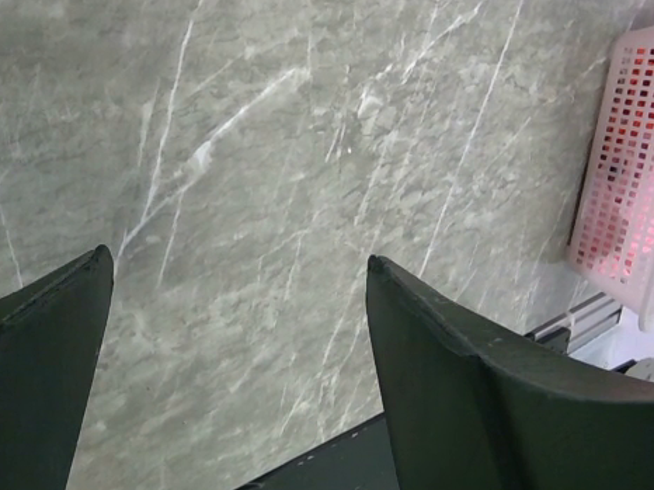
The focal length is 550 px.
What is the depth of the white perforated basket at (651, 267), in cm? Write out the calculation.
Real size ≈ 29.8 cm
Edges: (639, 31), (639, 313)
Apparent size = 313 - 31 = 282 px
Distance from the camera = focal length * real size / apparent size = 550 * 29.8 / 282 = 58.1 cm
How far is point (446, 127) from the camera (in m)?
0.453
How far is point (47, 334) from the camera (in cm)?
10.6
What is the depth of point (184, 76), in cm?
30.0
